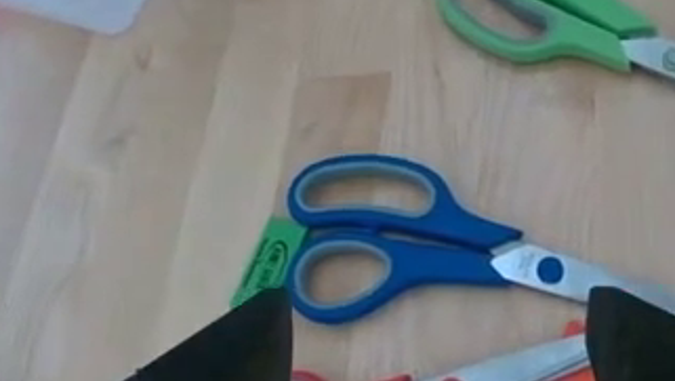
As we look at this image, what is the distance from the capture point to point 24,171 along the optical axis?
38.1 cm

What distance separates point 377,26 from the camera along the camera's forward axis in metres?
0.337

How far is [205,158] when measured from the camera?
341mm

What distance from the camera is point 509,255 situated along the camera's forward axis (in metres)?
0.261

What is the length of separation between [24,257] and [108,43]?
13.0 cm

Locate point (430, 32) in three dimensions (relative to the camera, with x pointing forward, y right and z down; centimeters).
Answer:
(32.5, 4.5, -7.5)

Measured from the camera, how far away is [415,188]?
293mm

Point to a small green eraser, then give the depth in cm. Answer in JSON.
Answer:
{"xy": [261, 264], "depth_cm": 29.7}

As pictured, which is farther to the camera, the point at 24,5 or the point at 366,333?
the point at 24,5

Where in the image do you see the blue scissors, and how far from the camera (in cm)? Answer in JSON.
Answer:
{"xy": [387, 241], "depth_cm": 27.7}

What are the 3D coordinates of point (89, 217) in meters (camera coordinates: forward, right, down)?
(0.352, -0.124, 0.014)

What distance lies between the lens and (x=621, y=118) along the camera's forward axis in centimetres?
27.4

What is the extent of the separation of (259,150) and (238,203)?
0.092 ft

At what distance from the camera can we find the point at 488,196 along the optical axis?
28.1 centimetres

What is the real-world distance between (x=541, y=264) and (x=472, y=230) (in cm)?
3.0

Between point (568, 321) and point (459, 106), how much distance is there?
0.107 metres

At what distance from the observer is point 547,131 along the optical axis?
0.928 ft

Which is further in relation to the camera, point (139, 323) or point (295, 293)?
point (139, 323)

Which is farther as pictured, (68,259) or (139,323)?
(68,259)
